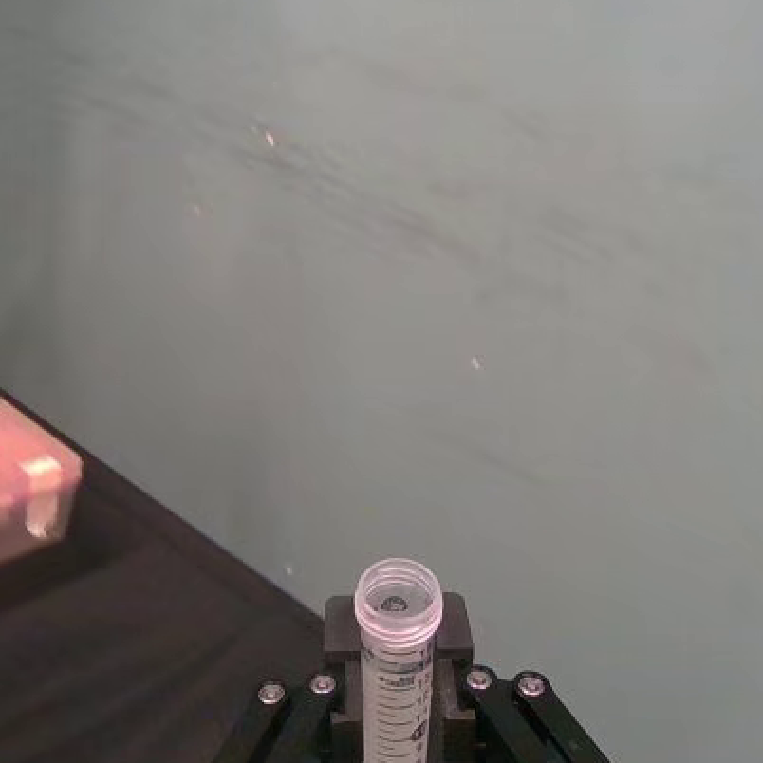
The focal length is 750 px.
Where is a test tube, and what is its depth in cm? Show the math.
Position in the image: (399, 606)
Endpoints: (361, 664), (431, 664)
Span in the image = 431 - 361 = 70 px
True span ~ 1.4 cm
Distance = focal length * true span / span in the image = 750 * 1.4 / 70 = 15.0 cm
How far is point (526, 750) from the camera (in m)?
0.12
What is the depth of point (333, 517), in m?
0.84
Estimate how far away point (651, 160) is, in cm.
61.1
